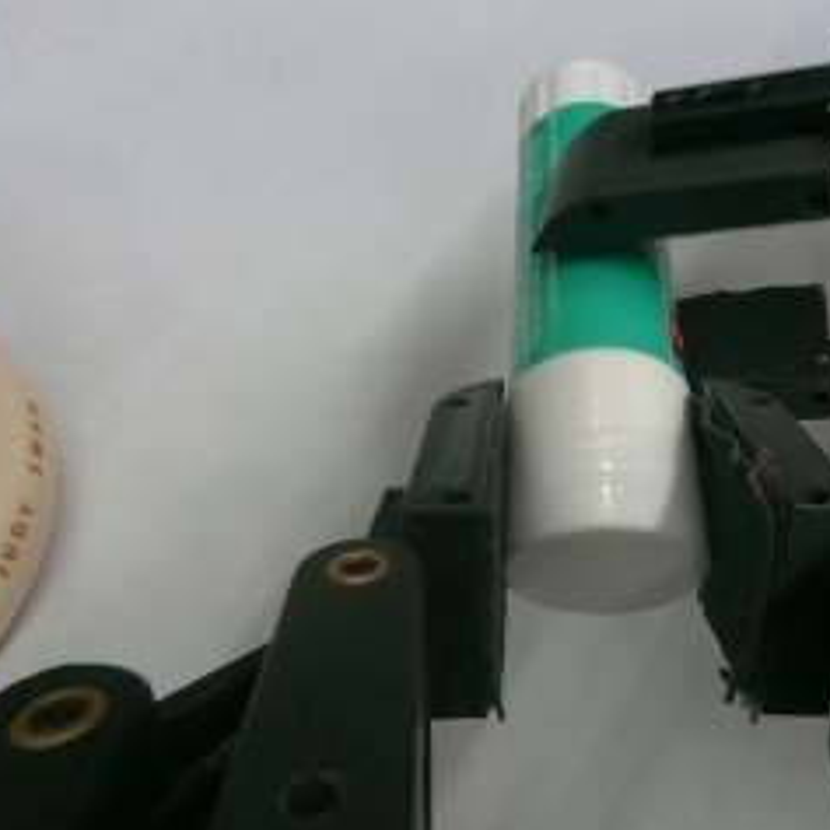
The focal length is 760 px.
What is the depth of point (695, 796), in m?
0.146
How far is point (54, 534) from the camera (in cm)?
16.2
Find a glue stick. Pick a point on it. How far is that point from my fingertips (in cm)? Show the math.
Where the fingertips would meet: pixel (593, 471), depth ≈ 11.4 cm
Glue stick: pixel (607, 555), depth ≈ 8.0 cm
Ahead = object depth - fingertip depth = 8.0 - 11.4 = -3.4 cm
Right of the fingertips ≈ -0.1 cm
Down from the fingertips ≈ 0.7 cm
Distance = sqrt(ahead^2 + right^2 + down^2) = sqrt((-3.4)^2 + (-0.1)^2 + 0.7^2) = 3.5 cm
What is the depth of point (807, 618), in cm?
6.8
